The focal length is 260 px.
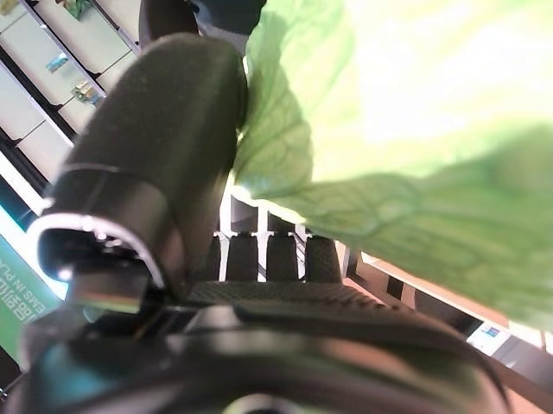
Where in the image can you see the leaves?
(416,172)

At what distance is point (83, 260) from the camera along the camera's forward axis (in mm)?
51
